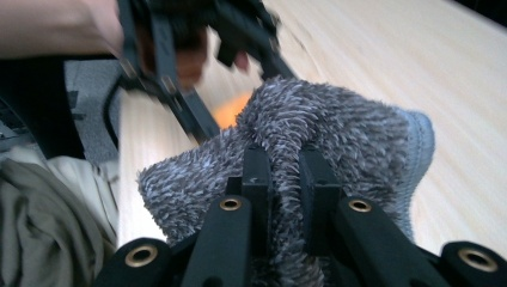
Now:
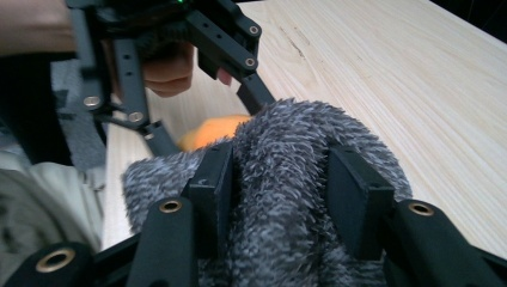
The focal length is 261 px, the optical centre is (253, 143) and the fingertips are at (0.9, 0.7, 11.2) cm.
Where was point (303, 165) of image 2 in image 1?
[299, 141]
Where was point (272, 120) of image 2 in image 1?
[263, 102]
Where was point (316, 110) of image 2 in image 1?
[304, 86]
